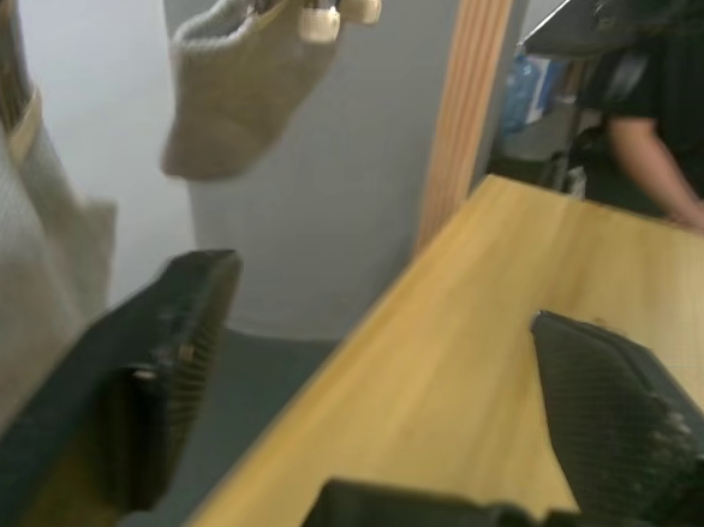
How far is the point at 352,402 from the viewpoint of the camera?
0.317 m

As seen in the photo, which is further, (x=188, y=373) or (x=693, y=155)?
(x=693, y=155)

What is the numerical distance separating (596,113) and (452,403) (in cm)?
82.0

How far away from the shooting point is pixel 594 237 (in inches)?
18.88

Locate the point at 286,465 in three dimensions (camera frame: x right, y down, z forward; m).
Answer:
(-0.039, 0.120, 0.277)

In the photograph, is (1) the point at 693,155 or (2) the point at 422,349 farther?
(1) the point at 693,155

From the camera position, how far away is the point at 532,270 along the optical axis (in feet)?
1.425

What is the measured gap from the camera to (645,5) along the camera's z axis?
16.8cm

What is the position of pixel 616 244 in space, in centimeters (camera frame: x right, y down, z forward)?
(26.5, -1.9, 46.2)

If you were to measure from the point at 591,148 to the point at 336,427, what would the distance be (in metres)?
0.897

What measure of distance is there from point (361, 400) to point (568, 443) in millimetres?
243

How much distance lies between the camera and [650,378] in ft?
0.235

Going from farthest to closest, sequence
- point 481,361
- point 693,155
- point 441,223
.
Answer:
point 693,155, point 441,223, point 481,361

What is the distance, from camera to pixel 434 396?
31.3cm

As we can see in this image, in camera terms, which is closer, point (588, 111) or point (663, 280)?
point (663, 280)

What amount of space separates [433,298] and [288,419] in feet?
0.555

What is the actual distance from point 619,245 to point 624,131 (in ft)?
1.748

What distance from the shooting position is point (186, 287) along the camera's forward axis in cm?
7.7

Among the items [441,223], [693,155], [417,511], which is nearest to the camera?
[417,511]

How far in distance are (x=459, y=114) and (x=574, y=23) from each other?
0.979 feet

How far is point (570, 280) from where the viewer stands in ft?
1.365

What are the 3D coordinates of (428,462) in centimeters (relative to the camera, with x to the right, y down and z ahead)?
(4.4, 11.6, 27.0)

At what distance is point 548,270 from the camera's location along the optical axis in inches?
17.01
